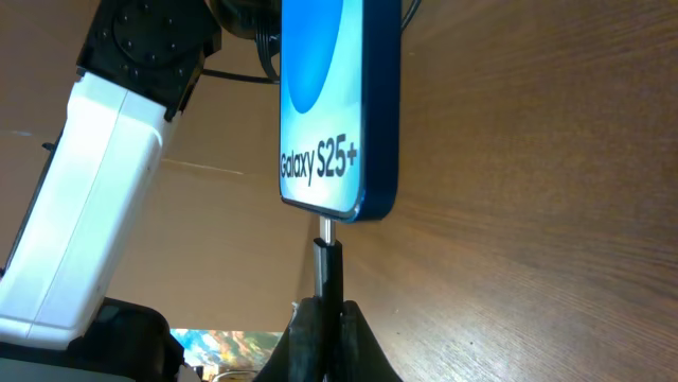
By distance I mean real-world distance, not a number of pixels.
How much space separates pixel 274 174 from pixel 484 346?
25.18 inches

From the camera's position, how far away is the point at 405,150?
1.724ft

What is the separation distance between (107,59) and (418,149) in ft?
1.26

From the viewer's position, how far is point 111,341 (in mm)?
255

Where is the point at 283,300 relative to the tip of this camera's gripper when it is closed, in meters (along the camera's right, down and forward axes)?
(-0.139, 0.258, 0.813)

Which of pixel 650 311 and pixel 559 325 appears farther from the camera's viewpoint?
pixel 559 325

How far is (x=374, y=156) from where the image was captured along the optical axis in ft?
0.20

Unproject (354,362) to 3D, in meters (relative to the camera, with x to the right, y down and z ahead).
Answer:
(0.003, 0.030, 0.061)

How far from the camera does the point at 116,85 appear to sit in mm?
210

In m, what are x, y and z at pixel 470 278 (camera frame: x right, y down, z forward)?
(0.141, 0.093, 0.358)

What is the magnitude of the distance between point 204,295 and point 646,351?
2.726 feet

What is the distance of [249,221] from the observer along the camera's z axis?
2.811 feet

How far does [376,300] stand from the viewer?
528 mm

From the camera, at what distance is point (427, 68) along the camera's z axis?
0.51 metres

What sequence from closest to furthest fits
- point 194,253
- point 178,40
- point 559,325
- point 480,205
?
point 178,40, point 559,325, point 480,205, point 194,253

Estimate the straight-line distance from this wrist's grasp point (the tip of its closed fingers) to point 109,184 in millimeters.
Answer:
197

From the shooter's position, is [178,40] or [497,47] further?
[497,47]

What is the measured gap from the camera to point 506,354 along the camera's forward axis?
304mm

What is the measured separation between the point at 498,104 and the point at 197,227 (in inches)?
27.73

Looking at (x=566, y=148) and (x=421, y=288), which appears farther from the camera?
(x=421, y=288)

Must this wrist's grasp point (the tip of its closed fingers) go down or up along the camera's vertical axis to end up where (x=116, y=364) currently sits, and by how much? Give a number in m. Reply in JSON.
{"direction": "down", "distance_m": 0.088}

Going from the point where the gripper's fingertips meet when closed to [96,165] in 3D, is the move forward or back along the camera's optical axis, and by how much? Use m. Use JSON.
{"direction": "forward", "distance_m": 0.122}

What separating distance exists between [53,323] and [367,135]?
270 millimetres

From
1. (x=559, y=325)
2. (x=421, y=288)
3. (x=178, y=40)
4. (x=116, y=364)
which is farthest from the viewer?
(x=421, y=288)

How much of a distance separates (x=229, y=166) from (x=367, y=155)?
2.661ft

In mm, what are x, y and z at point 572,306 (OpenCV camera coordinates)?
(180, 88, 259)

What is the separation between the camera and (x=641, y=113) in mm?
239
